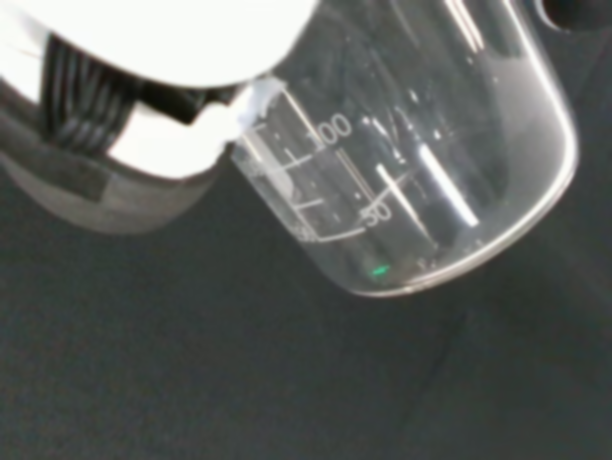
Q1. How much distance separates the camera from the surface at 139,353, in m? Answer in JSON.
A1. {"estimate_m": 0.258}

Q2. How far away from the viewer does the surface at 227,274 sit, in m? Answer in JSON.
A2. {"estimate_m": 0.274}

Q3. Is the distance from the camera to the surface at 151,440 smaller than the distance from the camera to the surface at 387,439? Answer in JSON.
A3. {"estimate": true}

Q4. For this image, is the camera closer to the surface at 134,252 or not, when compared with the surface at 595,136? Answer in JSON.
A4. {"estimate": true}

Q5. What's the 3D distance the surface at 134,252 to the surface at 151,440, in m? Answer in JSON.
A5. {"estimate_m": 0.085}

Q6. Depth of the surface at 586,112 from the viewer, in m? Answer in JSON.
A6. {"estimate_m": 0.378}

